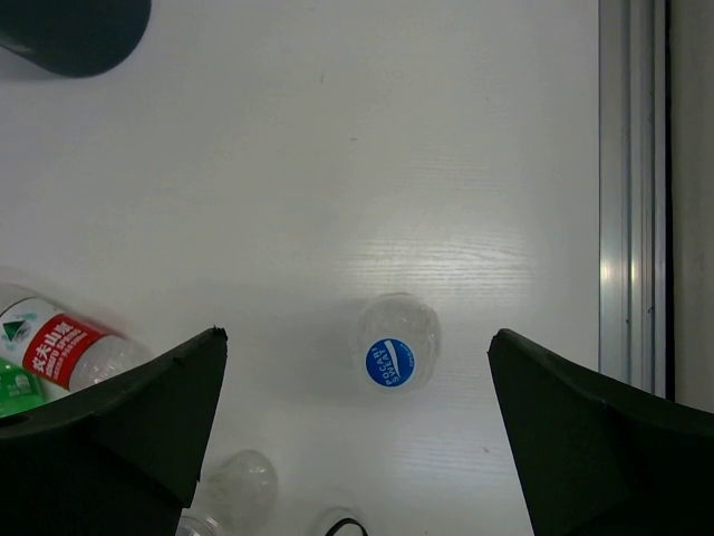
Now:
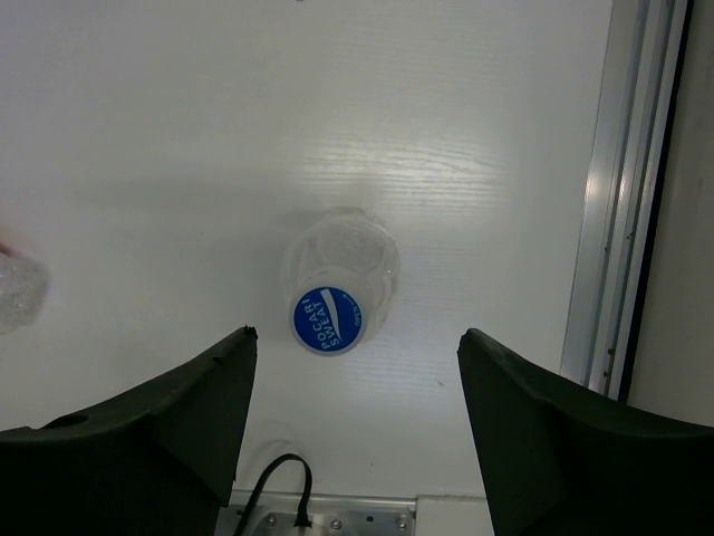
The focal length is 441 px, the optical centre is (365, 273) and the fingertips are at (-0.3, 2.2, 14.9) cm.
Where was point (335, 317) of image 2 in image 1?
[395, 360]
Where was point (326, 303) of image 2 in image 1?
[388, 350]
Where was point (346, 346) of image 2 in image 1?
[403, 383]
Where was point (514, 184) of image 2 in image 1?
[536, 268]
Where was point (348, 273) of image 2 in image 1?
[403, 331]
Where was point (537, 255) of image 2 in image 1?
[563, 327]
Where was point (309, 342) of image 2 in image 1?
[377, 379]
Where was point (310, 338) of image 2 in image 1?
[378, 377]
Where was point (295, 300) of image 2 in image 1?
[365, 351]
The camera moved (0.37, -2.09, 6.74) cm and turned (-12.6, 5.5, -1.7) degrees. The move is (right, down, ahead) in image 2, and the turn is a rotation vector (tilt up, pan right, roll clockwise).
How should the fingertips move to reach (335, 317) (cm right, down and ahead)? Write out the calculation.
Same point in image 1: (395, 360)
Lens distortion: small
Corrected for the turn = (395, 360) rotated by (12.6, -5.5, 1.7) degrees = (351, 262)
Parallax in y = 262 - 317 = -55 px
Pixels from centre = 262 - 273 = -11 px
Depth = (focal length × move down - pixels from centre × move ahead) / parallax = (441 × (-2.09) - (-11) × 6.74) / (-55) = (-921.69 - (-74.14)) / (-55) = -847.55 / (-55) = 15.4 cm
Right of the camera = (x - centre x) × depth / focal length = (335 - 365) × 15.4 / 441 = -1.0 cm
Down from the camera = (y - centre y) × depth / focal length = (317 - 273) × 15.4 / 441 = 1.5 cm
From the fingertips = (right, down, depth) - fingertips = (-1.0, 1.5, 15.4) - (-0.3, 2.2, 14.9) = (-0.7, -0.7, 0.5) cm
Would the fingertips close on that exact spot? maybe
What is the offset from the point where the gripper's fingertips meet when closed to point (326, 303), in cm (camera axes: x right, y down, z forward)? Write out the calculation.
Same point in image 1: (388, 350)
Lens distortion: small
Corrected for the turn = (388, 350) rotated by (12.6, -5.5, 1.7) degrees = (345, 252)
Parallax in y = 252 - 303 = -51 px
Pixels from centre = 252 - 273 = -21 px
Depth = (focal length × move down - pixels from centre × move ahead) / parallax = (441 × (-2.09) - (-21) × 6.74) / (-51) = (-921.69 - (-141.54)) / (-51) = -780.15 / (-51) = 15.3 cm
Right of the camera = (x - centre x) × depth / focal length = (326 - 365) × 15.3 / 441 = -1.4 cm
Down from the camera = (y - centre y) × depth / focal length = (303 - 273) × 15.3 / 441 = 1.0 cm
From the fingertips = (right, down, depth) - fingertips = (-1.4, 1.0, 15.3) - (-0.3, 2.2, 14.9) = (-1.1, -1.2, 0.4) cm
Would the fingertips close on that exact spot? maybe
